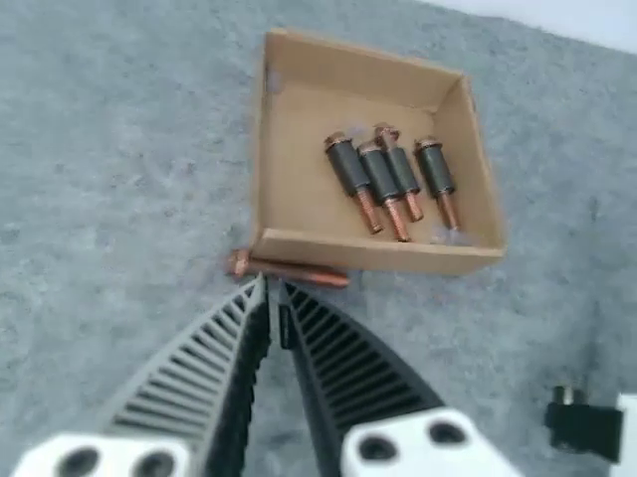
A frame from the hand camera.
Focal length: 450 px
The cardboard box at <370, 254> has a width of 6.5 in.
Measured from the camera, the bare copper bolt at <290, 271> is 10.4 in away.
